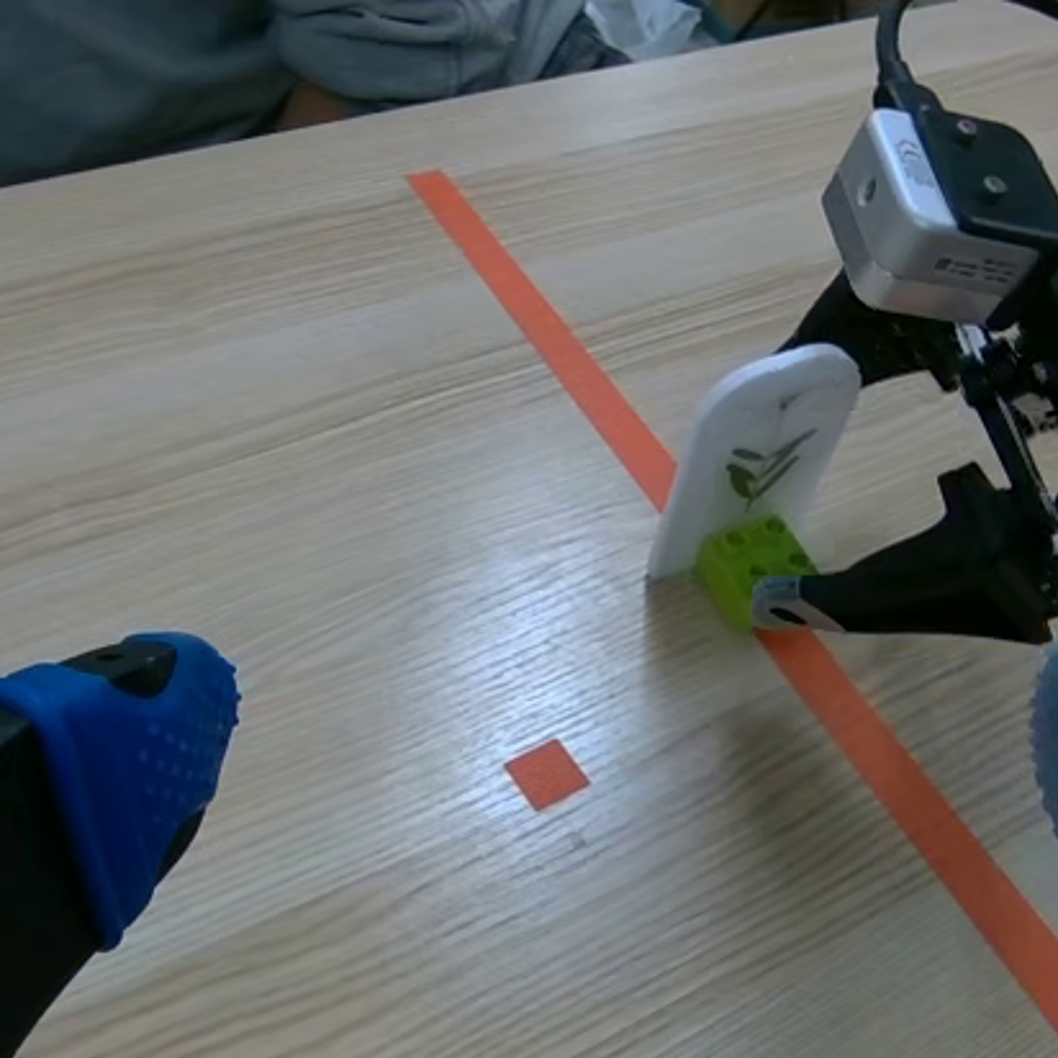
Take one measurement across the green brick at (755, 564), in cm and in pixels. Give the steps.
Real span ≈ 3.6 cm
Edges: (712, 597), (794, 536)
Apparent span = √((794 − 712)² + (597 − 536)²) = 102 px
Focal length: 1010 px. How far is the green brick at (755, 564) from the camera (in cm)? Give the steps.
Depth = focal length × real span / apparent span = 1010 × 3.6 / 102 = 35.6 cm
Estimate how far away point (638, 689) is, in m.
0.34
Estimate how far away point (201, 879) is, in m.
0.29
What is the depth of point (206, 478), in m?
0.38
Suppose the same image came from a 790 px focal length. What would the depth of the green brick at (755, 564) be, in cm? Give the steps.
Depth = focal length × real span / apparent span = 790 × 3.6 / 102 = 27.9 cm
